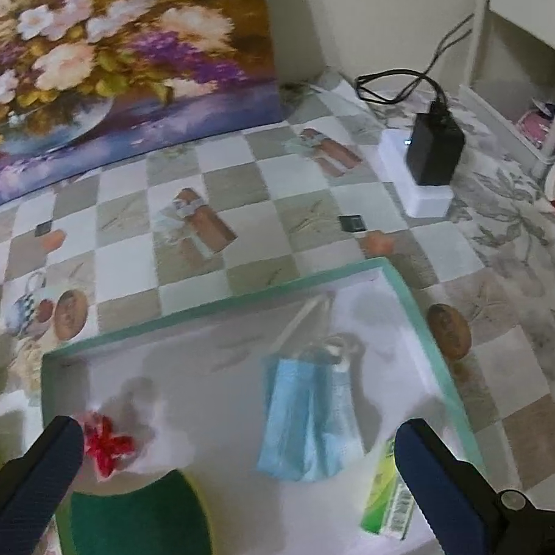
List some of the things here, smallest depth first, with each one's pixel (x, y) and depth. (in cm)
green small box: [390, 505]; 18.7 cm
blue face mask: [312, 432]; 23.3 cm
black power adapter: [433, 153]; 28.4 cm
white power strip: [418, 201]; 32.7 cm

